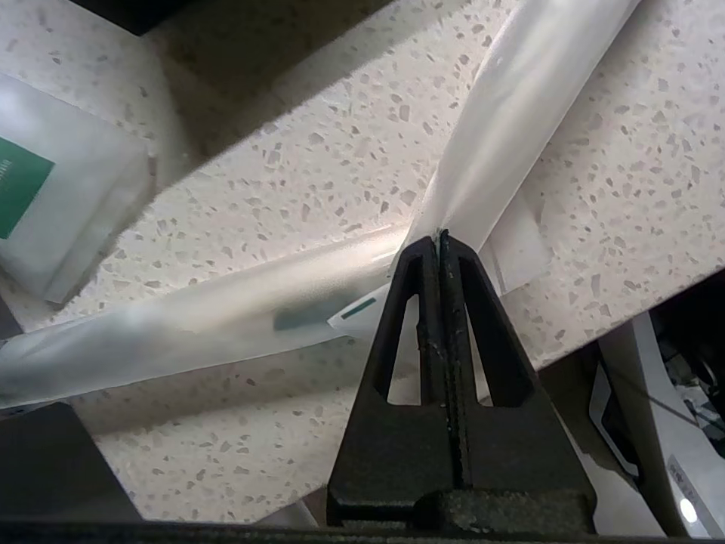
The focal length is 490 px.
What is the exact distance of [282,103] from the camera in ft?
0.566

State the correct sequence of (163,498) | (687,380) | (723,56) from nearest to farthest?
(723,56) < (163,498) < (687,380)

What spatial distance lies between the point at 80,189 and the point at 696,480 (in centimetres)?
88.6

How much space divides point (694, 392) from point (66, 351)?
0.847 meters

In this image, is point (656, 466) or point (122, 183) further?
point (656, 466)

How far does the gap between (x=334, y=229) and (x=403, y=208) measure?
0.083 feet

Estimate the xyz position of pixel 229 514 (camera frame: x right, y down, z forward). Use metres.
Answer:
(-0.051, 0.093, 0.190)

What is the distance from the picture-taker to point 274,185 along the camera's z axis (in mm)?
175

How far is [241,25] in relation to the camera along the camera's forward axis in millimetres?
172

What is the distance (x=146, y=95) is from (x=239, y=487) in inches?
5.78

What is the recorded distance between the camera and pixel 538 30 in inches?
5.54

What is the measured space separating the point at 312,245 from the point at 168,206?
0.054m

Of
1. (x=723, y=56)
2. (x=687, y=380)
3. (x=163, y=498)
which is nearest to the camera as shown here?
(x=723, y=56)

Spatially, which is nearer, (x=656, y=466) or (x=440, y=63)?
(x=440, y=63)

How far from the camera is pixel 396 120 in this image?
0.167m

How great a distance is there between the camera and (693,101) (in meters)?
0.152

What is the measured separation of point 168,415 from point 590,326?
15.7cm

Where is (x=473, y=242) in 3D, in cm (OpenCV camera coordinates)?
(3.3, -0.9, 14.3)

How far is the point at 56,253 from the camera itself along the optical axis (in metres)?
0.176

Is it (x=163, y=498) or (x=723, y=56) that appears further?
(x=163, y=498)

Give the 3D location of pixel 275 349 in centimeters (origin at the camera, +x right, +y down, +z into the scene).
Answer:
(-2.9, 2.6, 16.9)

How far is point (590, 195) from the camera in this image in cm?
16.0

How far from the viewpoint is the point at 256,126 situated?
175 millimetres
